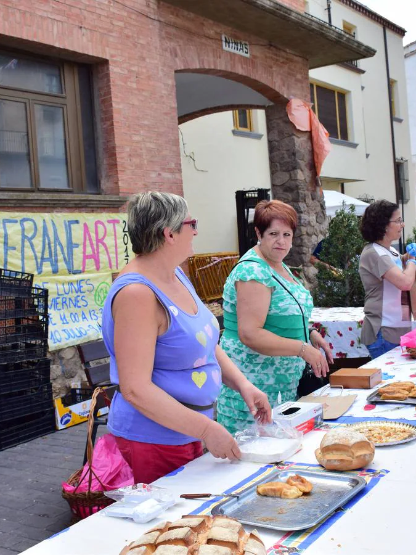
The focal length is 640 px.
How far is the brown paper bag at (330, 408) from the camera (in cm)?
314.8
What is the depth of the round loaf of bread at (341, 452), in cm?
225.0
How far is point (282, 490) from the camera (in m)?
2.055
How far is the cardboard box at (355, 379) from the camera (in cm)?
351.6
